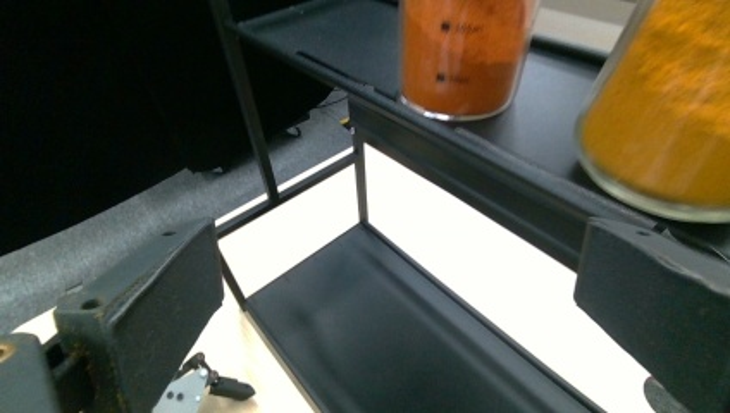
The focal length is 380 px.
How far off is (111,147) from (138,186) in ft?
0.592

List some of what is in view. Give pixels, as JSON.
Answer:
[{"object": "yellow jar", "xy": [661, 110]}, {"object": "red-orange jar", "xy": [465, 52]}, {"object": "small dark disc", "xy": [668, 396]}]

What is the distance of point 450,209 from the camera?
550mm

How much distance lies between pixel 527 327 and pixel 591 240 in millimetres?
372

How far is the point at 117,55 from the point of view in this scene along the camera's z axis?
1019 millimetres

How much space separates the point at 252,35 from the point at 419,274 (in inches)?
12.51

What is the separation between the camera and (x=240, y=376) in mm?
381

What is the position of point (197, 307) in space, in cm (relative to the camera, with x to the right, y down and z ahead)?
(-3.6, 2.2, 8.0)

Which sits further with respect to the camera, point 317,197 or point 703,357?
point 317,197

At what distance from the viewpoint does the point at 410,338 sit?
40.0 centimetres

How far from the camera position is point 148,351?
0.064m

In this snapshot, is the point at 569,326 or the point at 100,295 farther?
the point at 569,326

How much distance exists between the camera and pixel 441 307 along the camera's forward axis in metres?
0.426

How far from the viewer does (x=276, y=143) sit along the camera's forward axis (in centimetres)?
166.3

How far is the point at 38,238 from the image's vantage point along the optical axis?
1.154 m

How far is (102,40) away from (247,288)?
3.039ft

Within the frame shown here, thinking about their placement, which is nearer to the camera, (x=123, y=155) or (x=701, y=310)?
(x=701, y=310)

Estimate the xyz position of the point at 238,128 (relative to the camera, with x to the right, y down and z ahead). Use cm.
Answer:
(-47.1, -29.2, 139.9)
